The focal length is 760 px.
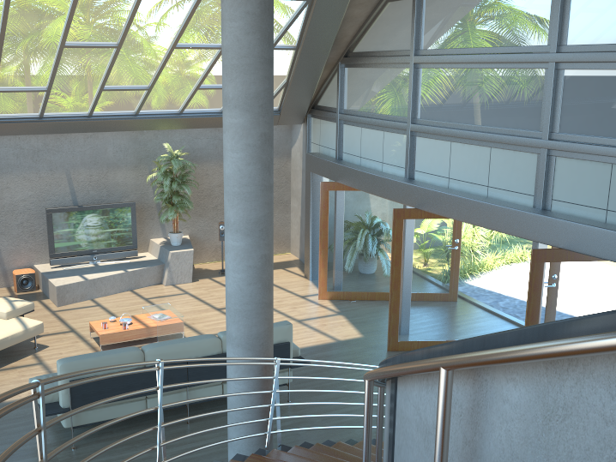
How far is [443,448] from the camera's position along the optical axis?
2162mm

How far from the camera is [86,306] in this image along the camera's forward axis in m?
12.1

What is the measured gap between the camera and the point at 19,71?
10304mm

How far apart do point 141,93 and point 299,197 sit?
170 inches

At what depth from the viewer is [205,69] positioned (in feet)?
38.0

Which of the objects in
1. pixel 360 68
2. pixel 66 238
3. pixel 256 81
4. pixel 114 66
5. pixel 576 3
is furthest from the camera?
pixel 66 238

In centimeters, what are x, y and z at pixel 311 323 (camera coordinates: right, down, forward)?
(4, 140, 1148)

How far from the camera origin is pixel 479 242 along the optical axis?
10.2 metres

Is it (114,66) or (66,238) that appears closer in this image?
(114,66)

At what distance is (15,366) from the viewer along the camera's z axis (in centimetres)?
963

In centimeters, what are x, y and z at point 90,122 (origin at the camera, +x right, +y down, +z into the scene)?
(-349, -175, 1215)

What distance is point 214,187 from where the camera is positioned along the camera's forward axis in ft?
48.3

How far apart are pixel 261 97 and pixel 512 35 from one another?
4157 millimetres

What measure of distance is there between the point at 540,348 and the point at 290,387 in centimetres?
770

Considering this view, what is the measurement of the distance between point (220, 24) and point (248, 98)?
527cm

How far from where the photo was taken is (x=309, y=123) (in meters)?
14.3

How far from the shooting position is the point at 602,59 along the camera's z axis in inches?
296

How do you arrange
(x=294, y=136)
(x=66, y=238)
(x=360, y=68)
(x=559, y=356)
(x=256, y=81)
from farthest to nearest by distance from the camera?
(x=294, y=136) > (x=66, y=238) > (x=360, y=68) > (x=256, y=81) > (x=559, y=356)

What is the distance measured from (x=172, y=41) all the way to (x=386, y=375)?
343 inches

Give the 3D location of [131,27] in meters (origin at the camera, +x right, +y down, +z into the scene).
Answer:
(-2.30, -2.64, 9.93)

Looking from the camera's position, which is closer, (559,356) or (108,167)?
(559,356)

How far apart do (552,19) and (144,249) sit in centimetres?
876
